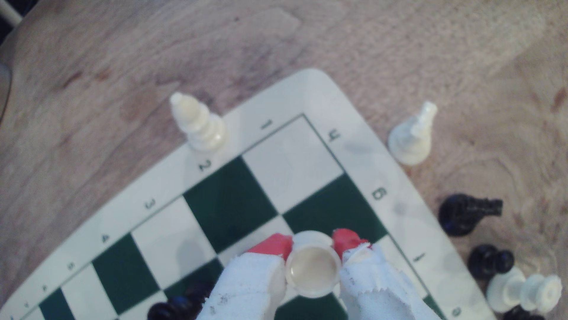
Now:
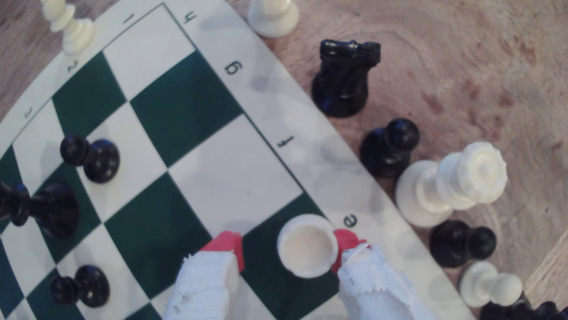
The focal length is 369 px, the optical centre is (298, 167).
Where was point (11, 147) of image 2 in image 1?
[129, 235]
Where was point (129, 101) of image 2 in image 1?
[281, 215]
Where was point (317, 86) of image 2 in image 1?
[445, 214]
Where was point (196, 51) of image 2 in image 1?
[344, 173]
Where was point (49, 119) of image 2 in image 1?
[182, 216]
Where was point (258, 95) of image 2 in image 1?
[399, 219]
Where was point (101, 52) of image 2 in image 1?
[240, 156]
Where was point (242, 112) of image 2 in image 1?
[387, 233]
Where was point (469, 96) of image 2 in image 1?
[541, 210]
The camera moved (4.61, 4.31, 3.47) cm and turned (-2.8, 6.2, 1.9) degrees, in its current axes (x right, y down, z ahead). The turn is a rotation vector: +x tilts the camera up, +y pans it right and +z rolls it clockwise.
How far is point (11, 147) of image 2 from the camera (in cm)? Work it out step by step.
In image 1: (129, 235)
Lens distortion: too large to triangulate
Depth ≈ 13.5 cm
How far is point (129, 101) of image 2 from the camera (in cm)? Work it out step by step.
In image 1: (281, 215)
Lens distortion: too large to triangulate
Depth ≈ 13.9 cm
